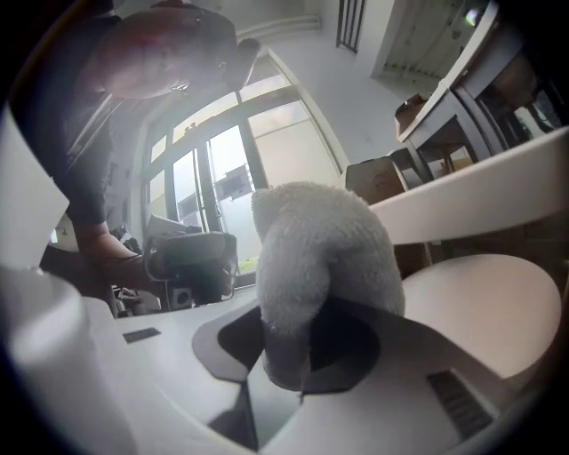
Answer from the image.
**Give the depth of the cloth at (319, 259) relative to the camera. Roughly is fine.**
7 cm.

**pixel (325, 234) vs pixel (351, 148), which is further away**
Pixel (351, 148).

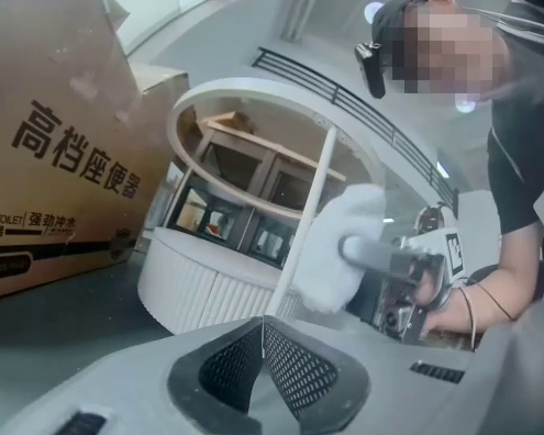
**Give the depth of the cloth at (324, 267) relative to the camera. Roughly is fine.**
15 cm.

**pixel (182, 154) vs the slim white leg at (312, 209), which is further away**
Pixel (182, 154).

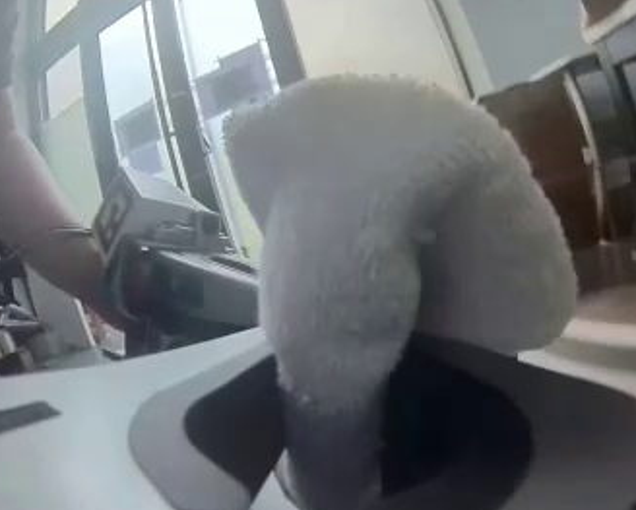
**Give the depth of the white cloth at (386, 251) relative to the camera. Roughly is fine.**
7 cm.

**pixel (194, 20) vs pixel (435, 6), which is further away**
Pixel (194, 20).

